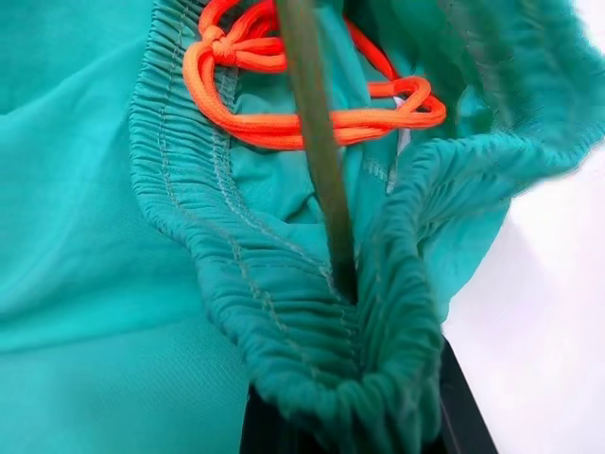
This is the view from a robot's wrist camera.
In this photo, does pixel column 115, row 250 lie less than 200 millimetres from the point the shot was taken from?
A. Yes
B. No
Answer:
A.
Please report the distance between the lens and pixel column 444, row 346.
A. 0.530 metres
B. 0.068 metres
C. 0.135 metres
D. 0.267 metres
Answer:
B.
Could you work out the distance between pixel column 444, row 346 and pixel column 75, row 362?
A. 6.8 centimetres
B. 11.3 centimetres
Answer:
B.
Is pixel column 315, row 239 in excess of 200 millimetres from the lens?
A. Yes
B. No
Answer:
B.
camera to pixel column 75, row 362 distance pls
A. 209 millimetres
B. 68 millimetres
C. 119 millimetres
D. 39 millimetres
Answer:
C.
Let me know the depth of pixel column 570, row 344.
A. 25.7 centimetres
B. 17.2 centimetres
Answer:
B.
